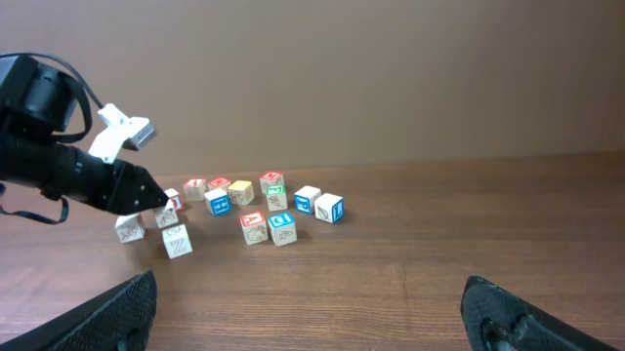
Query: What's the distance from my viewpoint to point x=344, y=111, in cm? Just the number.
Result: 59.2
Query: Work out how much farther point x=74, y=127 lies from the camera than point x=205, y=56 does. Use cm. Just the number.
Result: 8.5
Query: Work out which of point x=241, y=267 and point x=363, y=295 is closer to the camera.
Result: point x=363, y=295
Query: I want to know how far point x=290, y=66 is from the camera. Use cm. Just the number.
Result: 56.2
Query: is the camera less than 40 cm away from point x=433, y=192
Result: No.
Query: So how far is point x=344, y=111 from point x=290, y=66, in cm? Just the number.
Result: 12.7
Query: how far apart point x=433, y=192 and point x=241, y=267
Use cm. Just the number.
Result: 31.9
